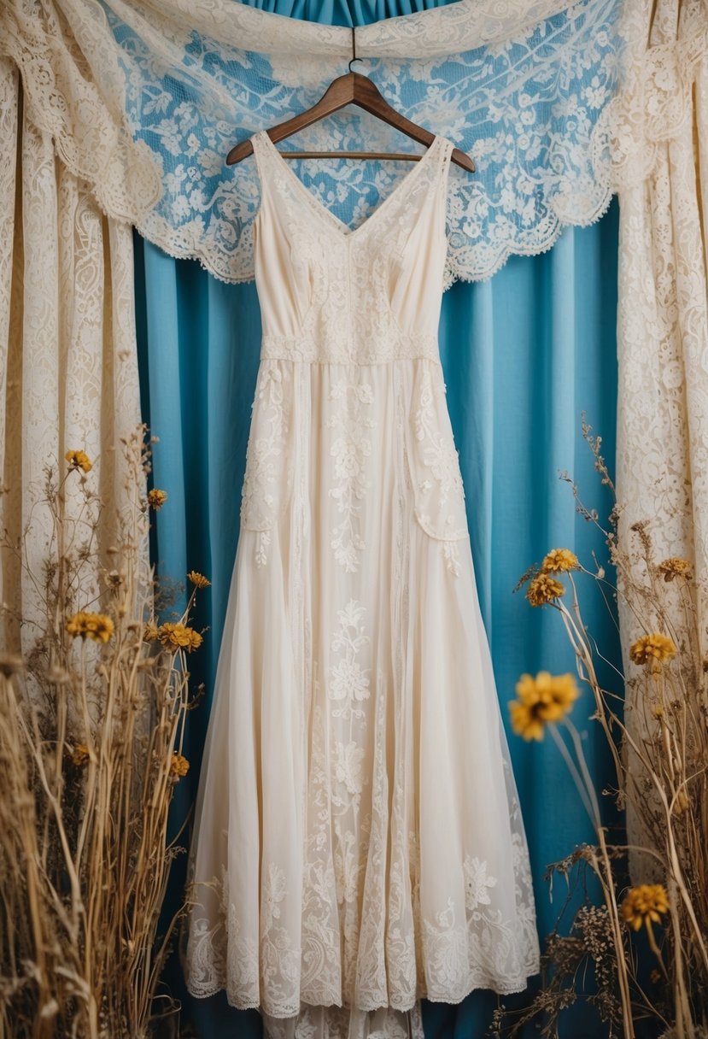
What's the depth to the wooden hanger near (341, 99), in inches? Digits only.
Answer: 72.6
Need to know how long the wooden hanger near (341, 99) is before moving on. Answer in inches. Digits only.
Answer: 16.9
